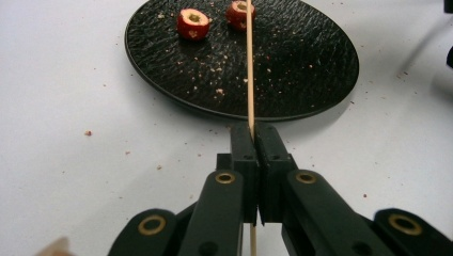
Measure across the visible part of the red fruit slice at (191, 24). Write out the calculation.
Real size ≈ 2.8 cm
Edge pixels: (177, 24), (208, 24)
Size in the image = 208 − 177 = 31 px
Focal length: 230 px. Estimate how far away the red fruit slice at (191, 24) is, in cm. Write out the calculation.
Depth = focal length × real size ÷ size in the image = 230 × 2.8 ÷ 31 = 20.8 cm
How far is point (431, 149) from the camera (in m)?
0.18
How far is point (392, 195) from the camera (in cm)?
15.2
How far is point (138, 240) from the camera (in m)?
0.05
